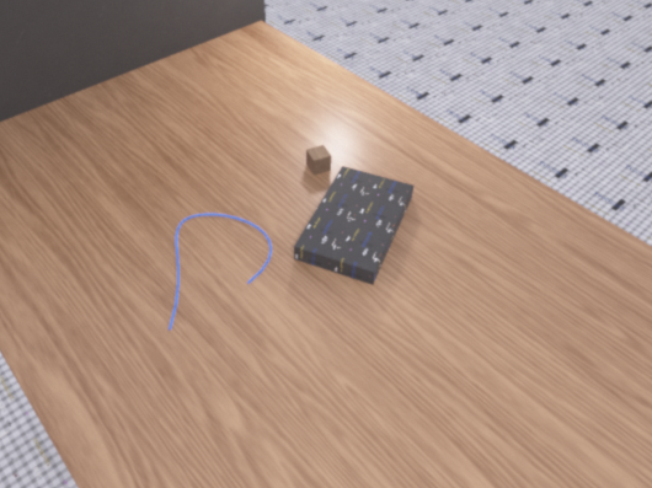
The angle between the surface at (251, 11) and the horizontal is 90°.
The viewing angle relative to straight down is 42°.
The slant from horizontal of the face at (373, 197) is 0°.
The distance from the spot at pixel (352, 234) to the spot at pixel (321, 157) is 17.0 centimetres.
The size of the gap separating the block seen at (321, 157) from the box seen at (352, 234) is 2.7 centimetres.
